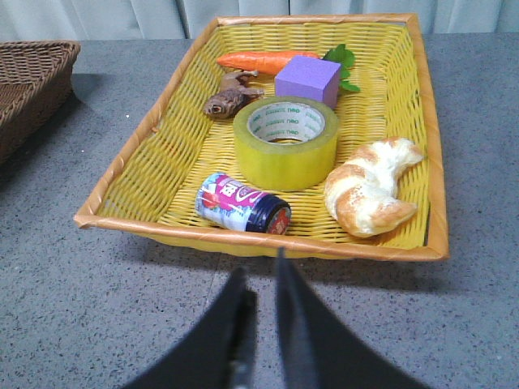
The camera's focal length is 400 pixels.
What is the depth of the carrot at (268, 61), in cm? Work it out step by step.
Real size ~ 3.0 cm
Edge pixels: (268, 52), (268, 75)
Size in pixels = 75 - 52 = 23 px
Depth = focal length * real size / size in pixels = 400 * 3.0 / 23 = 52.2 cm
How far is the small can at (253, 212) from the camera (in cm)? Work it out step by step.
Real size ~ 8.7 cm
Edge pixels: (198, 189), (287, 227)
Size in pixels = sqrt((287 - 198)**2 + (227 - 189)**2) = 97 px
Depth = focal length * real size / size in pixels = 400 * 8.7 / 97 = 35.9 cm
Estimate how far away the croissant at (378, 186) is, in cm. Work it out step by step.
Real size ~ 9.5 cm
Edge pixels: (338, 221), (421, 151)
Size in pixels = sqrt((421 - 338)**2 + (221 - 151)**2) = 109 px
Depth = focal length * real size / size in pixels = 400 * 9.5 / 109 = 34.9 cm
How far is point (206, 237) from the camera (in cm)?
30.3
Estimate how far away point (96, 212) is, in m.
0.337
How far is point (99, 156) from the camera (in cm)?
50.2
